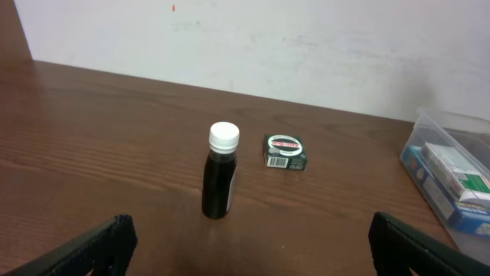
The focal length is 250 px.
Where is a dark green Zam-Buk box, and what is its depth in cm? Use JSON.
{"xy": [285, 154], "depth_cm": 38.1}
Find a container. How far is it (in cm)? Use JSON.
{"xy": [445, 157], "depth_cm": 36.3}
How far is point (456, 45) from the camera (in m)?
0.52
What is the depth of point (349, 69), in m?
0.57
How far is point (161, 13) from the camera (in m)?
0.54
